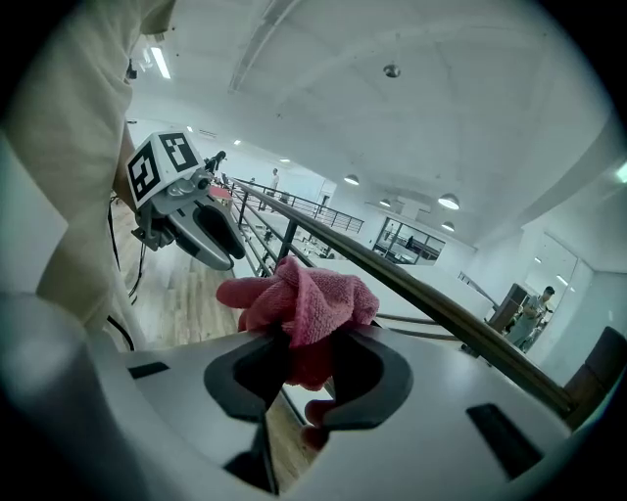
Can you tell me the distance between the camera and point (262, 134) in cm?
426.6

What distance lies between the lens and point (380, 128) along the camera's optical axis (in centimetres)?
313.2

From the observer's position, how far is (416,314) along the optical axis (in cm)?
153.6

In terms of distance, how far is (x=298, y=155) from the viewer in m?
5.216

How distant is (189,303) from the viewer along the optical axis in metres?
1.100

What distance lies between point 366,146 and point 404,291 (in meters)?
5.360

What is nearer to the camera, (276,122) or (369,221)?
(276,122)

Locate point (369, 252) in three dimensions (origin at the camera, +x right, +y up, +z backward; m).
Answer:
(0.234, -0.016, -0.550)

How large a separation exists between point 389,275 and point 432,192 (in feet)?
22.547

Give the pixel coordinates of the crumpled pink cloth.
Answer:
[309, 296]

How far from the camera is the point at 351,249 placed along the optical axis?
596mm

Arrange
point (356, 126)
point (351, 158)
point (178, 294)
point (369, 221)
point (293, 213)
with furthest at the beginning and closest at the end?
point (369, 221) → point (351, 158) → point (356, 126) → point (178, 294) → point (293, 213)

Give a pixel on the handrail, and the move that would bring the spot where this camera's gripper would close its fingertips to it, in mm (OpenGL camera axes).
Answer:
(443, 310), offset (400, -129, -225)

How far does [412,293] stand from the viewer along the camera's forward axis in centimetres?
40.8

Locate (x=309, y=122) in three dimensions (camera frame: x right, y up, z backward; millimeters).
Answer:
(4, 3952, -3860)

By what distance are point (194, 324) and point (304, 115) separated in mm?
5313

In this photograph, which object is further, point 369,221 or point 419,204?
point 369,221

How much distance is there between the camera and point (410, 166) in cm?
410.8

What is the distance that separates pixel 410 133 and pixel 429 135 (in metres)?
0.472
